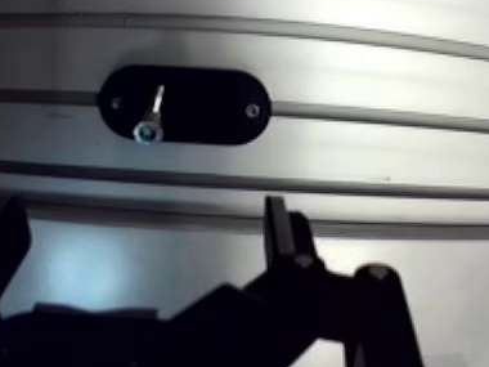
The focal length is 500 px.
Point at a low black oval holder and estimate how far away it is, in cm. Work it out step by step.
Position in the image: (214, 107)
Edge pixels: (98, 102), (270, 108)
Size in the image = √((270 - 98)² + (108 - 102)²) = 172 px
Actual size ≈ 10.5 cm
Distance = focal length · actual size / size in the image = 500 · 10.5 / 172 = 30.5 cm
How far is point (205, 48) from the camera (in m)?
0.294
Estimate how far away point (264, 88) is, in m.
0.292
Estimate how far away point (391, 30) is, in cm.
28.8
